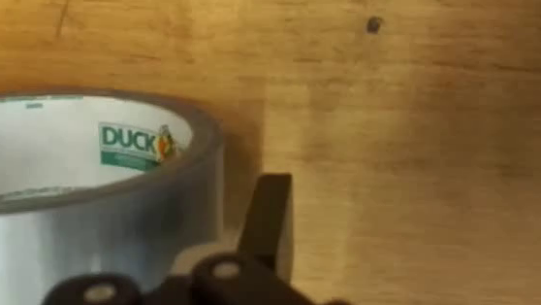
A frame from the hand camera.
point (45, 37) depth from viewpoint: 21.9 centimeters
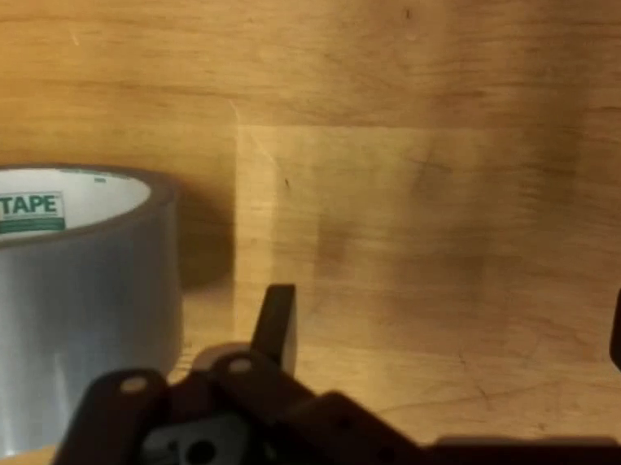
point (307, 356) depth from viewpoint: 21.3 centimeters
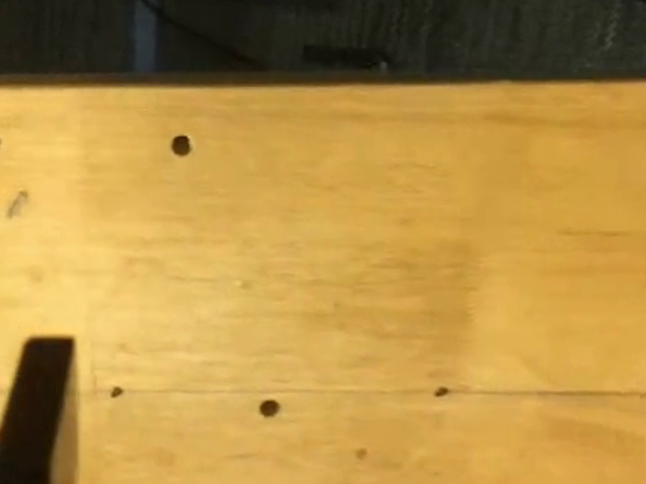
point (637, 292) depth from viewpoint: 51.0 centimeters
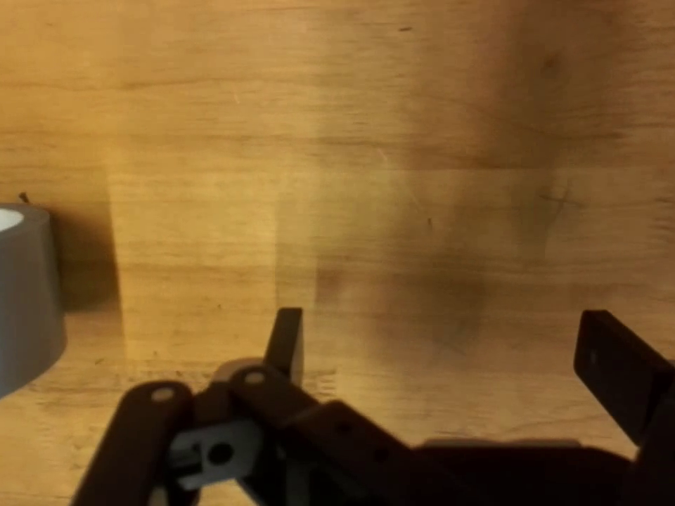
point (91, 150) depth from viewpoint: 19.4 centimeters
